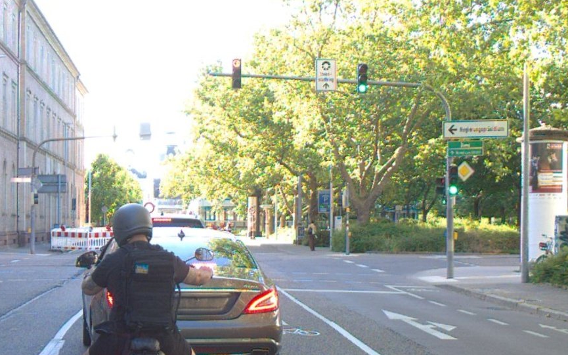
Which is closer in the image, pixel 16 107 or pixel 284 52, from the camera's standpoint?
pixel 284 52

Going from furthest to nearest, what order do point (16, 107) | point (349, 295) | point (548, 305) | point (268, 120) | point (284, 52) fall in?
point (268, 120), point (16, 107), point (284, 52), point (349, 295), point (548, 305)

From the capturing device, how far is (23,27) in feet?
197

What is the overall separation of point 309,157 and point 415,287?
1694 inches

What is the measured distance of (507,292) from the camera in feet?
78.6

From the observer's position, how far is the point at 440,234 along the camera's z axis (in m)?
52.9

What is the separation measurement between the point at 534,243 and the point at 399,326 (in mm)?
17852

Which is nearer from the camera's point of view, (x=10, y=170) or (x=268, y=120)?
(x=10, y=170)

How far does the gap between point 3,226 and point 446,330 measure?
41.9 metres

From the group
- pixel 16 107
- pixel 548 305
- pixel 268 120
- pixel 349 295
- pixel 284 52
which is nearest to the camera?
pixel 548 305

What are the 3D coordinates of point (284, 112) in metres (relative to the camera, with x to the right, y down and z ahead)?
(0.01, -3.55, 61.19)

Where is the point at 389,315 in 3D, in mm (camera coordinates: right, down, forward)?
(1768, 2239, 18077)

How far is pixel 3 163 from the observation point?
54355 millimetres

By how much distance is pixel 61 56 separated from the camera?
78052 millimetres

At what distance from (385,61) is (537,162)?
17.8 m

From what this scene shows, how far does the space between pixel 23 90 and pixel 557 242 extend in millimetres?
39153

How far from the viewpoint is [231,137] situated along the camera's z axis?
7767 centimetres

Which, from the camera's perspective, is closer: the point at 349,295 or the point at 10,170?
the point at 349,295

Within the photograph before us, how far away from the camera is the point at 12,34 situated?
57.4m

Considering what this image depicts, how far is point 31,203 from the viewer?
2459 inches

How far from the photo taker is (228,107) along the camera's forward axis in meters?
74.8

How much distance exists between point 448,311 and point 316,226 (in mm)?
43646

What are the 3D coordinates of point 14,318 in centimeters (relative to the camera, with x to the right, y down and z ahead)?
(-439, 219, 1695)
